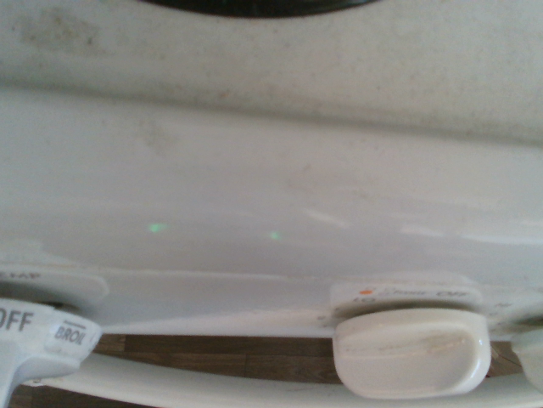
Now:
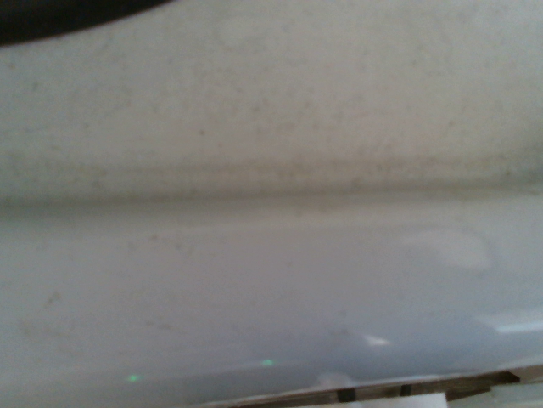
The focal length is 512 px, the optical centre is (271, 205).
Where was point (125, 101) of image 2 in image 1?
[336, 62]
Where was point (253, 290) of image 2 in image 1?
[415, 181]
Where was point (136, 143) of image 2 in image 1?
[339, 89]
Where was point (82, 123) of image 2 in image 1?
[310, 72]
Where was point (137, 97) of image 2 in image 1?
[343, 60]
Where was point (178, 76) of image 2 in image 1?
[368, 50]
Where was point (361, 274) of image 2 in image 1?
[479, 181]
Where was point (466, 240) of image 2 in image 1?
[542, 170]
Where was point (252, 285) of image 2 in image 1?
[415, 178]
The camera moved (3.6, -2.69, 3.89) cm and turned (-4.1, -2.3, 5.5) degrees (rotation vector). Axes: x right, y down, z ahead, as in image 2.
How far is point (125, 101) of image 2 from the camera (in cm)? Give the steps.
Same point in image 1: (336, 62)
Lens distortion: small
With the camera's turn undone = (336, 62) rotated by (4.1, 2.3, -5.5) degrees = (343, 14)
Shift in x = 343 - 125 = 218 px
Pixels from centre = 343 - 271 = 72 px
Depth = (focal length * move right - pixels from centre * move ahead) / shift = (512 * 3.6 - 72 * 3.89) / 218 = (1843.2 - 280.08) / 218 = 1563.12 / 218 = 7.2 cm
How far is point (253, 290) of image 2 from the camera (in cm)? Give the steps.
Same point in image 1: (415, 181)
Lens distortion: small
With the camera's turn undone = (415, 181) rotated by (4.1, 2.3, -5.5) degrees = (434, 129)
Shift in x = 434 - 253 = 181 px
Pixels from centre = 434 - 271 = 163 px
Depth = (focal length * move right - pixels from centre * move ahead) / shift = (512 * 3.6 - 163 * 3.89) / 181 = (1843.2 - 634.07) / 181 = 1209.13 / 181 = 6.7 cm
